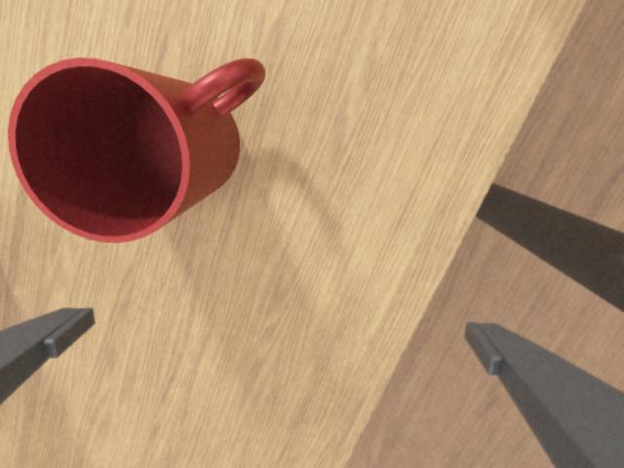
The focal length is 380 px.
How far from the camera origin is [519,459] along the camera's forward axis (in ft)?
4.39

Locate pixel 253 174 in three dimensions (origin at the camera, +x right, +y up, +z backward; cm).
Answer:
(-4.0, 4.0, -25.4)

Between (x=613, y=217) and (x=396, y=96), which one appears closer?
(x=396, y=96)

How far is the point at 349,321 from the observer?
0.28 m

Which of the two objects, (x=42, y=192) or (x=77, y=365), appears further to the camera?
(x=77, y=365)

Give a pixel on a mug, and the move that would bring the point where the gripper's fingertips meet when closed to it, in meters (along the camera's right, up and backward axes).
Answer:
(125,142), offset (-0.110, 0.082, -0.139)

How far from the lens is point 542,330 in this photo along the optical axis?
3.888 feet

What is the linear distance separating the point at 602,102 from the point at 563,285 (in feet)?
1.71

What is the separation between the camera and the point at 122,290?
0.28 metres

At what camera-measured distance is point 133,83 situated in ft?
0.66

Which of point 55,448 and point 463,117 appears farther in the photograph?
point 55,448

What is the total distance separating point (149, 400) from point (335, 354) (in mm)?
160

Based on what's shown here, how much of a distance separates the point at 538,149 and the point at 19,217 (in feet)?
3.74

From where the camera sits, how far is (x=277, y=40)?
229 mm

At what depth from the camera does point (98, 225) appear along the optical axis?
175 mm

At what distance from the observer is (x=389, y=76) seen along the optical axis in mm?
234

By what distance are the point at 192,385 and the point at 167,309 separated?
70mm

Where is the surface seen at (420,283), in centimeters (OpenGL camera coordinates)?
(7.9, -3.6, -27.4)
